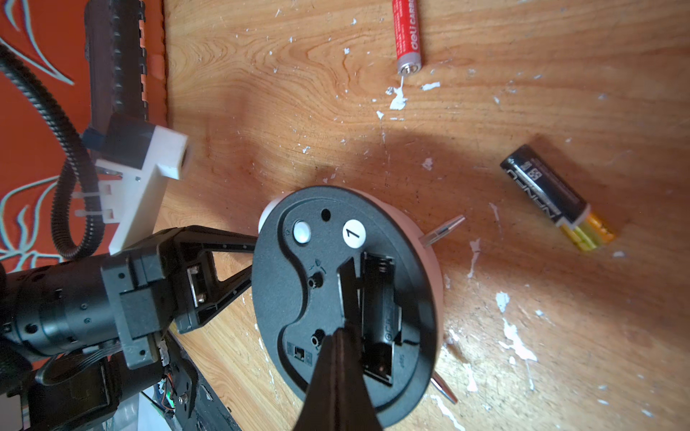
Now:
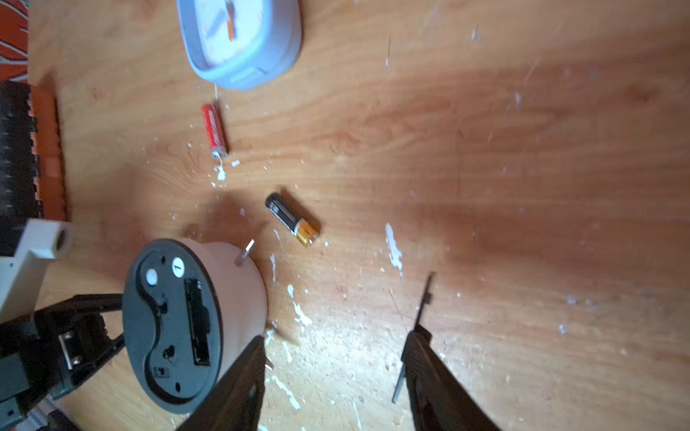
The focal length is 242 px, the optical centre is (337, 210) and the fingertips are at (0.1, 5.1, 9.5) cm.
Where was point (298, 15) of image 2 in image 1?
out of view
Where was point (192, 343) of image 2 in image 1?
[358, 342]
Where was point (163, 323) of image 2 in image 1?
[314, 298]
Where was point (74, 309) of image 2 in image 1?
[201, 243]
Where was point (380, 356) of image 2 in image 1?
out of view
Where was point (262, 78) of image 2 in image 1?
out of view
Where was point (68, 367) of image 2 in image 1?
[195, 303]
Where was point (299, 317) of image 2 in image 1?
[509, 342]
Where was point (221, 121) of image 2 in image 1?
[419, 14]
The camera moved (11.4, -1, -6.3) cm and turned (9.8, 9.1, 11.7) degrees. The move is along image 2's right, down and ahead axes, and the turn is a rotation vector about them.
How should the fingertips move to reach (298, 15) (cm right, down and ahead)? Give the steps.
Match in image 1: out of view, so can't triangulate
Estimated depth ≈ 18.3 cm
Right of the camera ≈ -3.0 cm
Down from the camera ≈ -13.7 cm
From the fingertips = (right, down, depth) - fingertips = (-3.0, -13.7, 18.3) - (0.1, 5.1, 9.5) = (-3.1, -18.8, 8.8) cm
Between the fingers? no
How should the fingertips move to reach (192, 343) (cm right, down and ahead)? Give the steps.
Match in image 1: (358, 342)
Lens distortion: small
Corrected for the turn = (358, 342) rotated by (-9.8, -9.1, -11.7) degrees = (354, 396)
Disparity in x = 354 - 192 = 162 px
Pixels from centre = 354 - 337 = 17 px
Depth = (focal length · move right - pixels from centre · move ahead) / disparity = (242 · 11.4 - 17 · (-6.3)) / 162 = (2758.8 - (-107.1)) / 162 = 2865.9 / 162 = 17.7 cm
Right of the camera ≈ -10.7 cm
Down from the camera ≈ 9.1 cm
From the fingertips = (right, down, depth) - fingertips = (-10.7, 9.1, 17.7) - (0.1, 5.1, 9.5) = (-10.8, 4.0, 8.2) cm
Between the fingers? no
